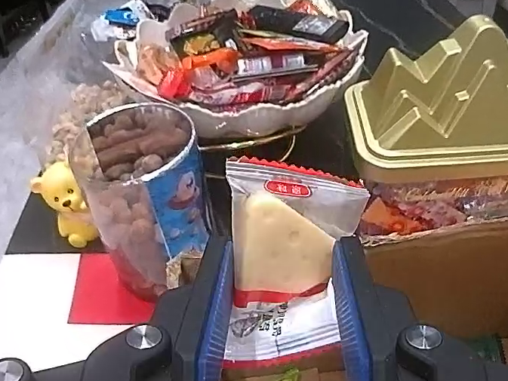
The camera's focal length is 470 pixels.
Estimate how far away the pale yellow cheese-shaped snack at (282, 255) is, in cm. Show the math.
Real span ~ 2.3 cm
Edge pixels: (280, 292), (286, 205)
Apparent span = sqrt((286 - 280)**2 + (292 - 205)**2) = 87 px
Distance from the camera = focal length * real span / apparent span = 470 * 2.3 / 87 = 12.4 cm
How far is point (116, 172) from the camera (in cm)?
35.2
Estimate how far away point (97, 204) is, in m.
0.31
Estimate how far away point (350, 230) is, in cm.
13.2
